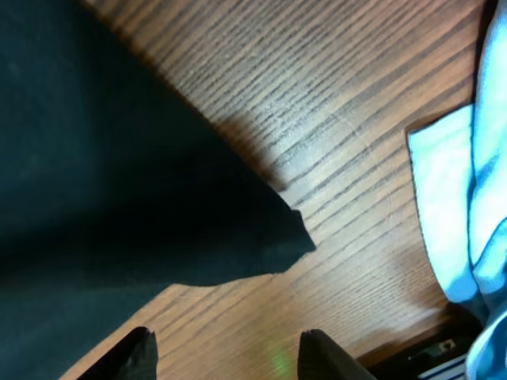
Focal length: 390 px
Projected onto the approach axis, the distance from the fingertips to the black fabric near 55,195 comes to 6 cm.
To aim the arm at the black fabric near 55,195, jog it 6 cm left and 2 cm up.
